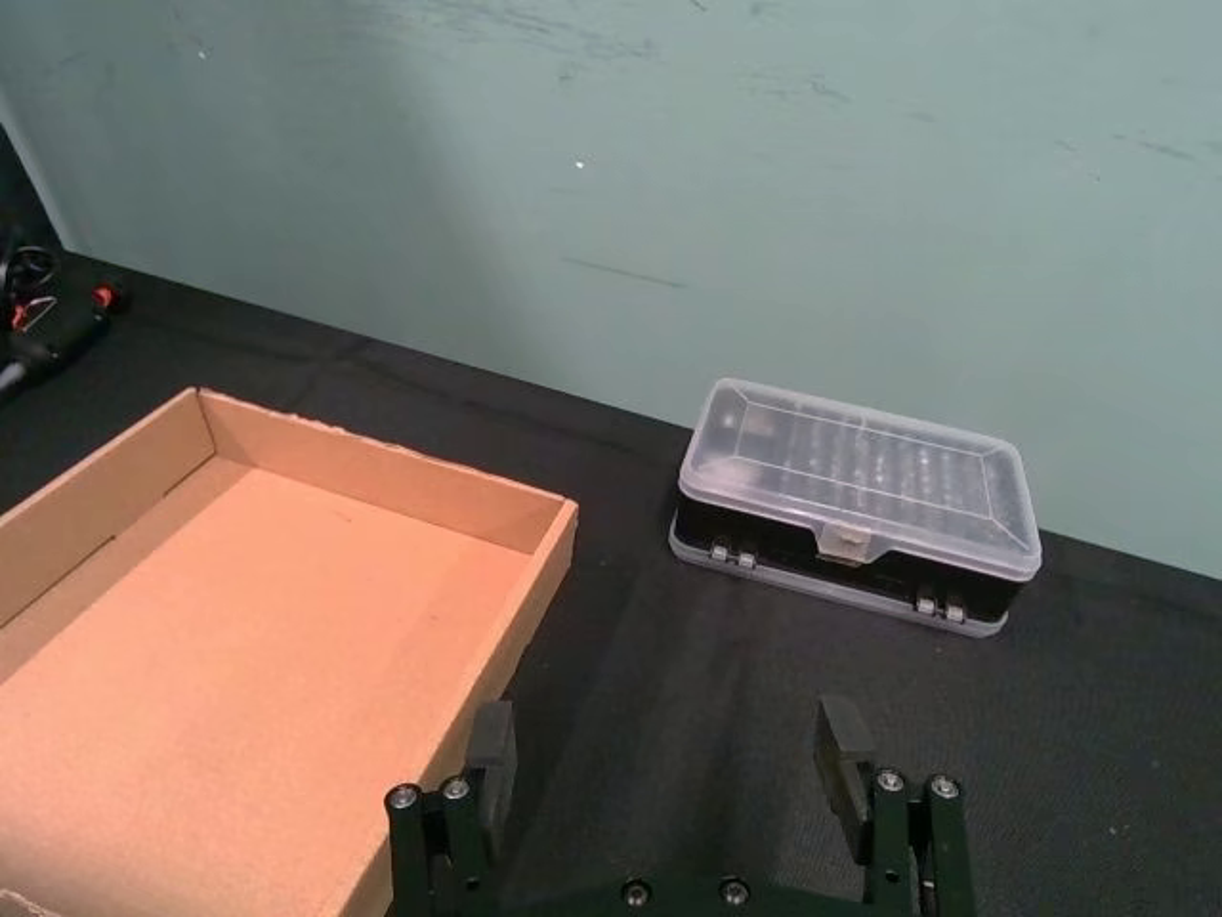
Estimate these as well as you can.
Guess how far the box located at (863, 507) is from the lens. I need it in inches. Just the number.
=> 12.9
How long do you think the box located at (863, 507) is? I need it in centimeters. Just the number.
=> 15.3
